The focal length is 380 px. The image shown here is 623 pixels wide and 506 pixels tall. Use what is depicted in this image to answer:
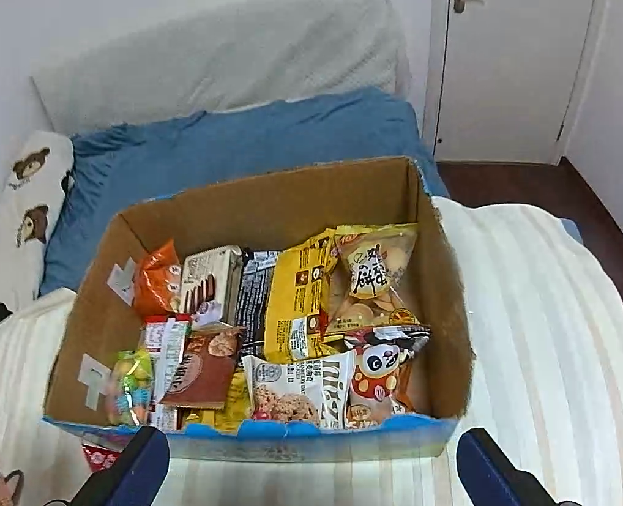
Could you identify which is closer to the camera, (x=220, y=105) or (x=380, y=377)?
(x=380, y=377)

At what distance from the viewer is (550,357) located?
1.101 feet

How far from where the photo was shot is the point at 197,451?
0.967 ft

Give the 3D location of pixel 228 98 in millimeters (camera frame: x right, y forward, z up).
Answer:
(-329, 1404, 640)

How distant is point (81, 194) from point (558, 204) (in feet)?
7.124

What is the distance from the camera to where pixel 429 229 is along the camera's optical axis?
1.195 feet

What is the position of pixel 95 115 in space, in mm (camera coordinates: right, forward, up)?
(-895, 1325, 631)

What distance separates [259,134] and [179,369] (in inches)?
40.44

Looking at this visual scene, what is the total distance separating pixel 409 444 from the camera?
10.15 inches

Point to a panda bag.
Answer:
[384,369]

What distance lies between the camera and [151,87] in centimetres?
131.1

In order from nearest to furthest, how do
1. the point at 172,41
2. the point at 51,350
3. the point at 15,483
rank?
the point at 15,483, the point at 51,350, the point at 172,41

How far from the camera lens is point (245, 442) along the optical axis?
253 millimetres

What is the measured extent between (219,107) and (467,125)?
3.922 ft

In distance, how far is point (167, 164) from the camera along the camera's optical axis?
3.875 feet

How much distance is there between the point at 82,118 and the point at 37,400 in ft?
4.513

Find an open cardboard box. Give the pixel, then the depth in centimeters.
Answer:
(449, 301), 30.2 centimeters

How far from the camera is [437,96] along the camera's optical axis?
63.68 inches

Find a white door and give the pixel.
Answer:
(515, 32)

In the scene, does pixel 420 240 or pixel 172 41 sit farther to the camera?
pixel 172 41
